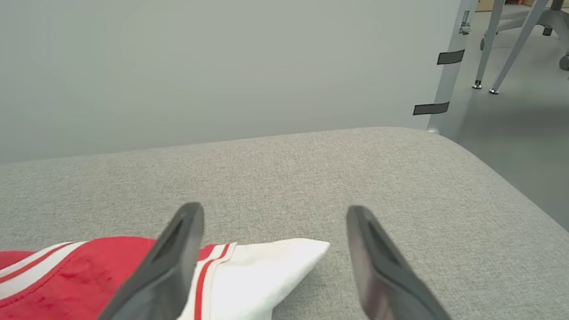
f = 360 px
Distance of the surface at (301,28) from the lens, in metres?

0.569 meters.

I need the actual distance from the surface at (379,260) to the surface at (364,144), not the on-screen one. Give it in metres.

0.350 meters.

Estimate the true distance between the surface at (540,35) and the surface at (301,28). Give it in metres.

2.336 meters.

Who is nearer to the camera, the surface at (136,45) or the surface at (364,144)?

The surface at (364,144).

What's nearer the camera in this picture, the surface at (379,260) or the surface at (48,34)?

The surface at (379,260).

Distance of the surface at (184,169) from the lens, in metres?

0.369 meters.

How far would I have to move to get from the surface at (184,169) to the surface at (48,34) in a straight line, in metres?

0.344 meters.

